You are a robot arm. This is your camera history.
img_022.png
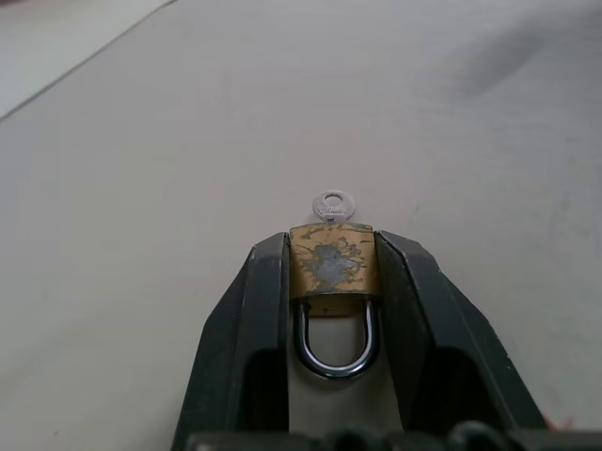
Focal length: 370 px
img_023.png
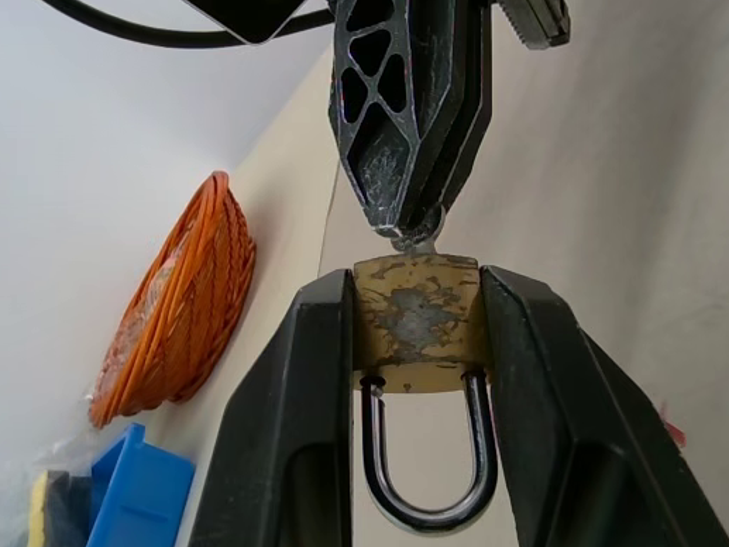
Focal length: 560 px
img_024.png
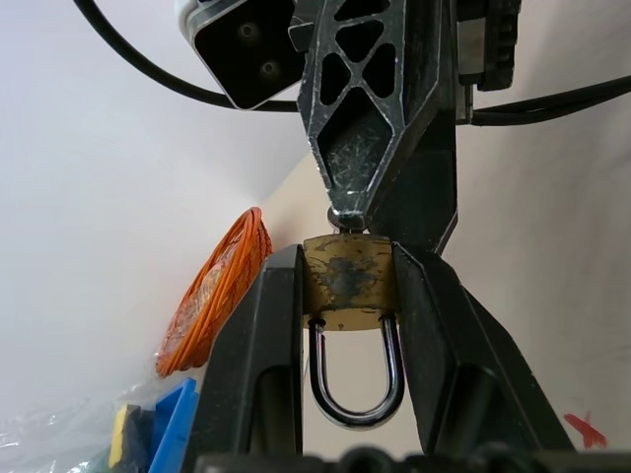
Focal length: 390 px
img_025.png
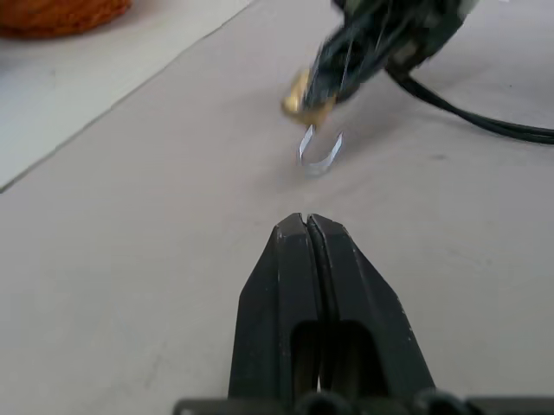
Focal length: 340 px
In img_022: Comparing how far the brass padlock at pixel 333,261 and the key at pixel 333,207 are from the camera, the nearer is the brass padlock.
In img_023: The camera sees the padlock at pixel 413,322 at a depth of 9 centimeters.
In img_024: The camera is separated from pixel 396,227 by 12 centimeters.
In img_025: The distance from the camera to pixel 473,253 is 18 centimeters.
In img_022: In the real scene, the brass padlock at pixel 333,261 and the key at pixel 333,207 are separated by 3 centimeters, point to point.
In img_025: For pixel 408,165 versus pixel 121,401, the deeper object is pixel 408,165.
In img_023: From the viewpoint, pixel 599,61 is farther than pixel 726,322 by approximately 9 centimeters.
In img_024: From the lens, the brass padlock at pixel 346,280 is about 9 centimeters away.
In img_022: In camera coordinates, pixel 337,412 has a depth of 8 centimeters.
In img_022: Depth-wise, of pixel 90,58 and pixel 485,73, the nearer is pixel 485,73.
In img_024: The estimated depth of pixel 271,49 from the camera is 15 centimeters.
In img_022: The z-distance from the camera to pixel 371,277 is 9 centimeters.
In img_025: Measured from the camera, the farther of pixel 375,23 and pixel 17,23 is pixel 17,23.
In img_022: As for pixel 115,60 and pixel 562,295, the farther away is pixel 115,60.
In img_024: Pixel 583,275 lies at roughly 16 centimeters from the camera.
